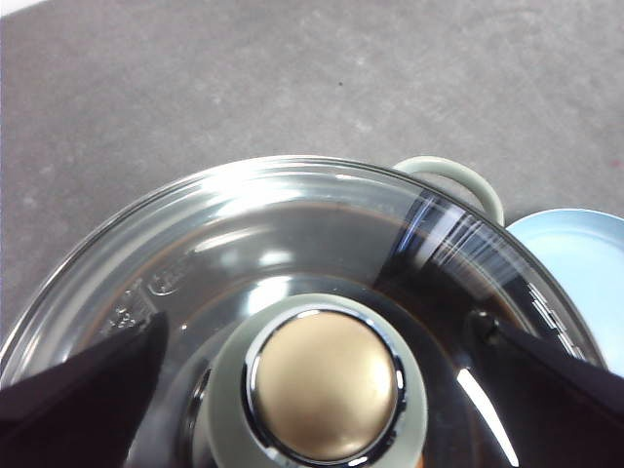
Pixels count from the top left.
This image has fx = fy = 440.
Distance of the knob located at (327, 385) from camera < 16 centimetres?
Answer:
Yes.
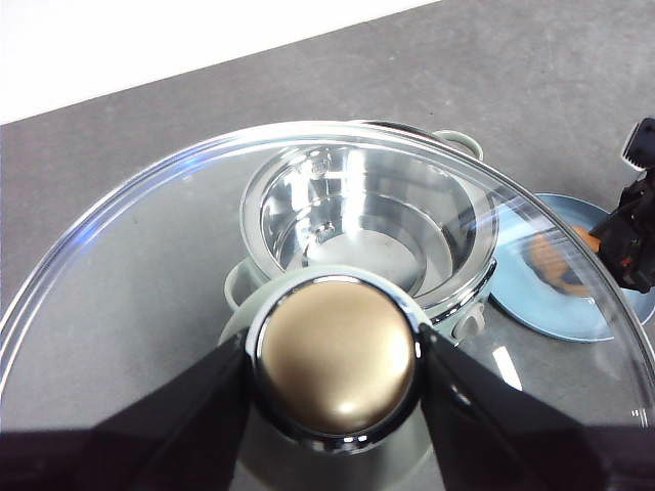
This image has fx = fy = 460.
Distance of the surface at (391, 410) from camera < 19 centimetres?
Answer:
Yes.
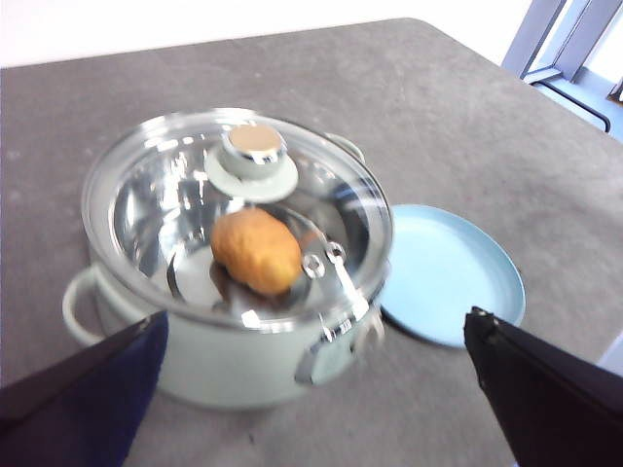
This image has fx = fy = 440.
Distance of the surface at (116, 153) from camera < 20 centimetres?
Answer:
No.
